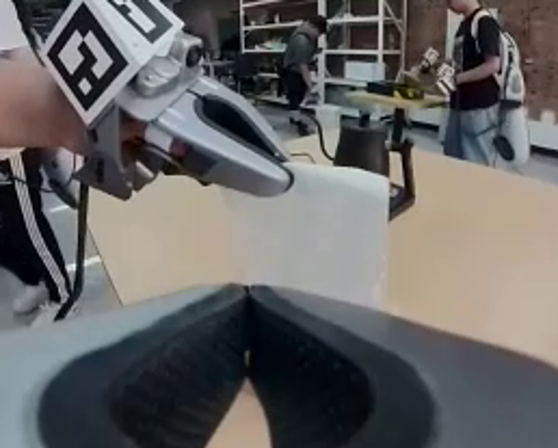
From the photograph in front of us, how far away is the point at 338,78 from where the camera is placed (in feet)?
13.950

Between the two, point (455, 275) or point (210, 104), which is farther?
point (455, 275)

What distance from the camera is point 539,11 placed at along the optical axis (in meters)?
2.474

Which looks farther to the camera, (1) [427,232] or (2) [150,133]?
(1) [427,232]

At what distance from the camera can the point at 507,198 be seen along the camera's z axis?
29.39 inches

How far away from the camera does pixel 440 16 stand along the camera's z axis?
3.244 m

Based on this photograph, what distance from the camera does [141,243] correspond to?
0.593m

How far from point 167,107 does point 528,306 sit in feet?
1.804

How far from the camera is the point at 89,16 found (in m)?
0.144

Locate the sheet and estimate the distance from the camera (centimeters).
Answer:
(312, 232), 24.7 centimeters

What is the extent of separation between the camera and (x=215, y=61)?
16.852 feet

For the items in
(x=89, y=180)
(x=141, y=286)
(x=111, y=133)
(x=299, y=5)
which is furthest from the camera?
(x=299, y=5)

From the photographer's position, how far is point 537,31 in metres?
2.585

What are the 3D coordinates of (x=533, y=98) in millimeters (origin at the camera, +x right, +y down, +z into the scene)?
(2819, -1166, 2935)

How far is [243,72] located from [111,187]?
5132 millimetres

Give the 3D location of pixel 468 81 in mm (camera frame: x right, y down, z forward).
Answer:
(1074, -725, 1569)

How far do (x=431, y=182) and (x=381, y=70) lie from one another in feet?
11.497

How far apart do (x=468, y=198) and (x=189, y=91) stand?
2.458 ft
